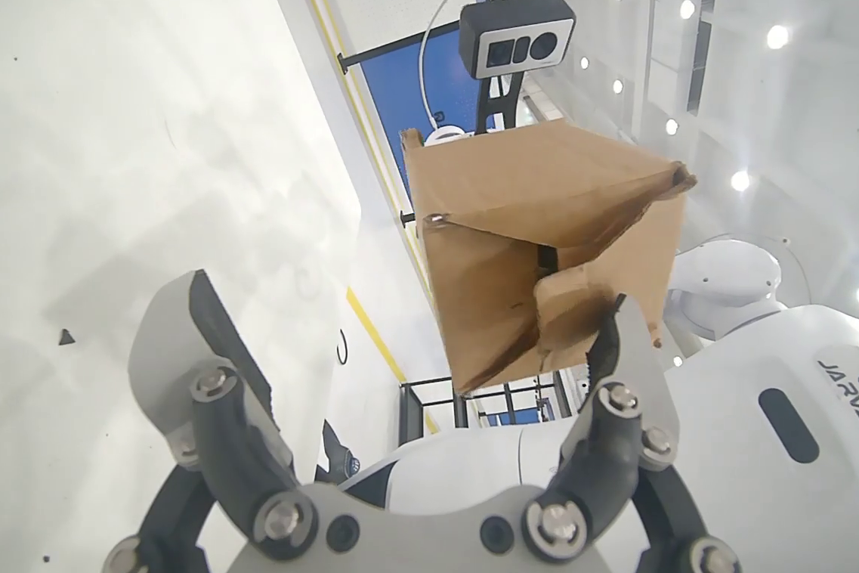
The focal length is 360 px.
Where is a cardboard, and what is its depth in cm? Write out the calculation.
Pixel: (497, 196)
Opposite edges: (427, 263), (683, 206)
Size in pixels = sqrt((683 - 427)^2 + (263 - 206)^2) = 262 px
Real size: about 8.4 cm
Depth = focal length * real size / size in pixels = 360 * 8.4 / 262 = 11.5 cm
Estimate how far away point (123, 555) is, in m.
0.060
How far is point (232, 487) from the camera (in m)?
0.063
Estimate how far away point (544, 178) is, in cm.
11.8
